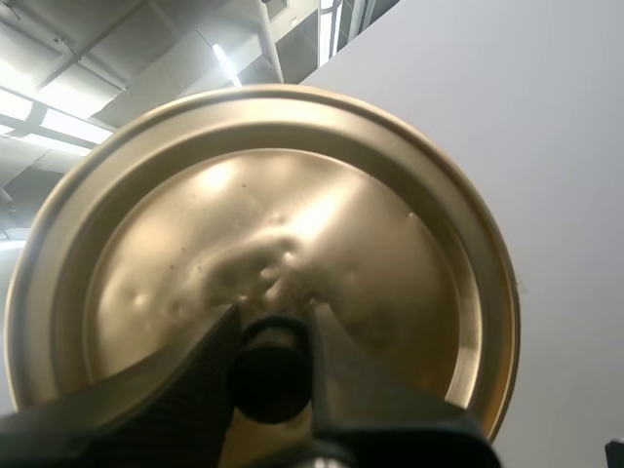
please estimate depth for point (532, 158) 1.4 feet
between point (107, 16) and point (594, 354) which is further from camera Point (107, 16)
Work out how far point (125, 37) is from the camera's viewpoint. 6.6 feet
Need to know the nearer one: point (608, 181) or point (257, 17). Point (608, 181)
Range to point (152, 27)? 6.7 feet
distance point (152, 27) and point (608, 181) 7.6 feet
